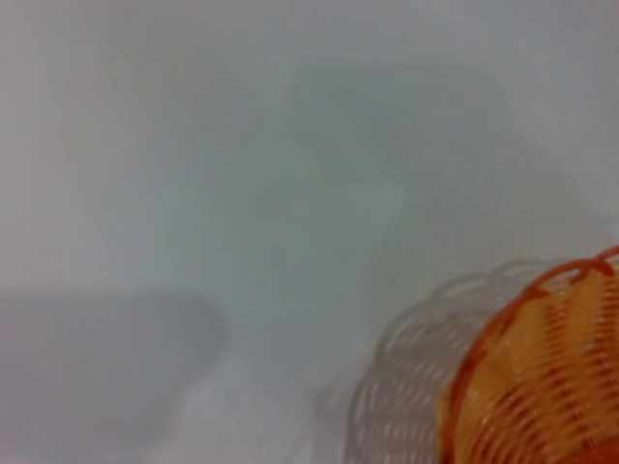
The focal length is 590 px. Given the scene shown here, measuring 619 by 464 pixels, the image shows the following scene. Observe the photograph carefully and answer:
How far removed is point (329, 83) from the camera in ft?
0.860

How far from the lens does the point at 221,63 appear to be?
25.2 cm

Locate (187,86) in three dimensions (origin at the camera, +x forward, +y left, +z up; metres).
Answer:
(0.243, 0.048, 0.061)

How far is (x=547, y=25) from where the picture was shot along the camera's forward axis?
313 millimetres

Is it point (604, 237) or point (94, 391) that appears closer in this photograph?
point (94, 391)

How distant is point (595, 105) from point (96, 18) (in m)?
0.239

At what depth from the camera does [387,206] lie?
246mm

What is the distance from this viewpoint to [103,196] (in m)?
0.217

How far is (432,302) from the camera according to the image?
0.768 ft

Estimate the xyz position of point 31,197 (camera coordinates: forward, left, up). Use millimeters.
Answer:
(210, 96, 13)

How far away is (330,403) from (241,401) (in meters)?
0.032

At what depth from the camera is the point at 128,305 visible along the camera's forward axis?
0.671ft

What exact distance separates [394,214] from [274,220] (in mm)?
52

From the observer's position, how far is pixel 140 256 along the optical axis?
0.212 meters

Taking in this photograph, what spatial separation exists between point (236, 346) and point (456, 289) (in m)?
0.093

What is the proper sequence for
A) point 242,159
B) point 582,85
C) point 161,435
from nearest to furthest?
point 161,435, point 242,159, point 582,85

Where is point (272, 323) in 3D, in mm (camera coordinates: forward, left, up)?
(215, 11, -32)

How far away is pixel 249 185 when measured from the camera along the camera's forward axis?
234 mm

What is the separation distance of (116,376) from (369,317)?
93 millimetres

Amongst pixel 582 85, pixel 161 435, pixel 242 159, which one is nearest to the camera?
pixel 161 435

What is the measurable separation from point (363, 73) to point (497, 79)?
2.76 inches

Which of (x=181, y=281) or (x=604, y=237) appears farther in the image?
(x=604, y=237)

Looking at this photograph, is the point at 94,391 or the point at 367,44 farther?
the point at 367,44
